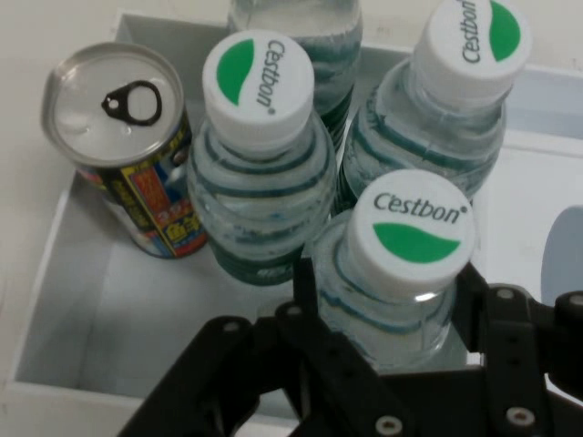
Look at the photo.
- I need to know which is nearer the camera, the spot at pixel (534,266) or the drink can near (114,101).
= drink can near (114,101)
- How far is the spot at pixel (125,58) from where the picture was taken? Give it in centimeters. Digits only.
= 21
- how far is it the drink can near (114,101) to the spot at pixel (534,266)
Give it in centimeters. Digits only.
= 26
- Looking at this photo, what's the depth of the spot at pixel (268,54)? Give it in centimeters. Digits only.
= 16
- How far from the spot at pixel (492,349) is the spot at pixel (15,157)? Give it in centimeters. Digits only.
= 34
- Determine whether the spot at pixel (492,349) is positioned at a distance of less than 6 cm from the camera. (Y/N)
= N
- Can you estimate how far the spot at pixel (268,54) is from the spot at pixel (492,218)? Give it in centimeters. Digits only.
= 24
